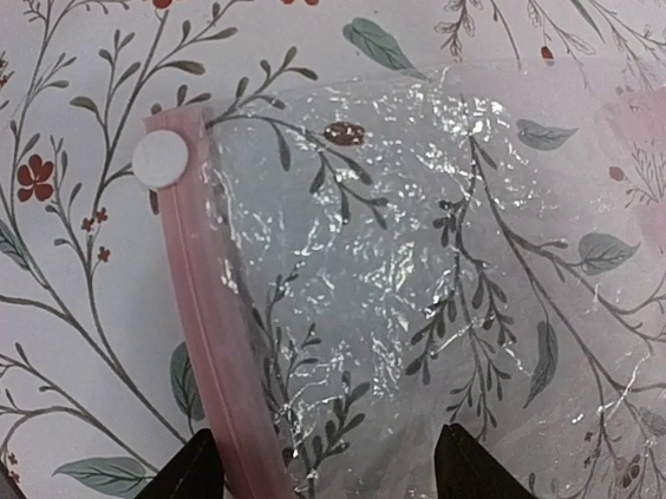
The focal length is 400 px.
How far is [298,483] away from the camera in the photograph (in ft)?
0.330

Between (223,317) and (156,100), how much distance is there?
6.6cm

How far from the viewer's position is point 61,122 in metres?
0.101

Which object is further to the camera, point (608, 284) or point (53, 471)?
point (608, 284)

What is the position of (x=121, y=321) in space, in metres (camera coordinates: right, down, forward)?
(-0.058, 0.020, 0.099)

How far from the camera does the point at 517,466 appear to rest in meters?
0.107

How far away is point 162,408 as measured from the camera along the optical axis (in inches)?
3.88

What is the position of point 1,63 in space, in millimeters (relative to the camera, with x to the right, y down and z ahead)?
(-120, -67, 100)

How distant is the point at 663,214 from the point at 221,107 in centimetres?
16.5

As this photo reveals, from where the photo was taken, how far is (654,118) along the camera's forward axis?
0.412ft

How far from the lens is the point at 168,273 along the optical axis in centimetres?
10.2

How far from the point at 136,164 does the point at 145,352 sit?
0.169 feet

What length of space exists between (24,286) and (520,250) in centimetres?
15.1

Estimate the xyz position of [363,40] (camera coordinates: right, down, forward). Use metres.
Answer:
(0.010, -0.065, 0.113)

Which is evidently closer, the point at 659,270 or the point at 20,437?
the point at 20,437

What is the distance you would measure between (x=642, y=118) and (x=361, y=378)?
5.86 inches

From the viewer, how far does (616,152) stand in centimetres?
12.1

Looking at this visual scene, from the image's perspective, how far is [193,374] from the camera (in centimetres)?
10.0

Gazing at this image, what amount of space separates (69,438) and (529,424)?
0.142m

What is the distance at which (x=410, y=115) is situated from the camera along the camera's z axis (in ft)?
0.370
